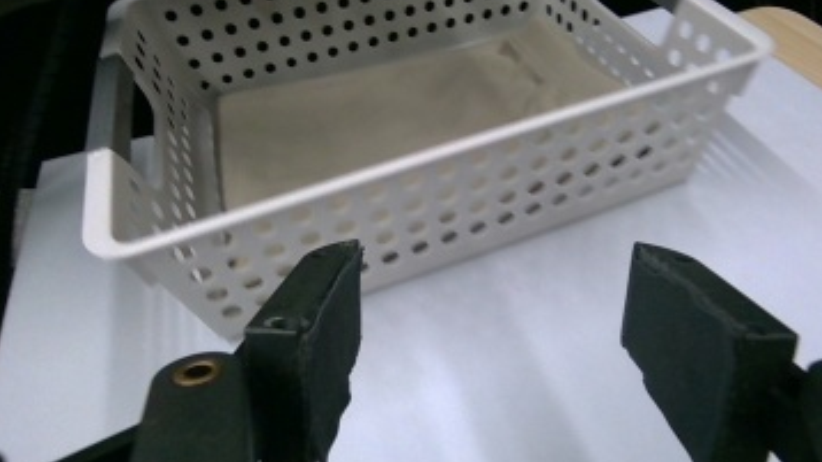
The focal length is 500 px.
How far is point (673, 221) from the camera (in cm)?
26.9
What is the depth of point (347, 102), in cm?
34.7
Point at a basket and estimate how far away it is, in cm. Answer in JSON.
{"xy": [441, 182], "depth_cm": 20.9}
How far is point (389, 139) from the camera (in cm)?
32.2
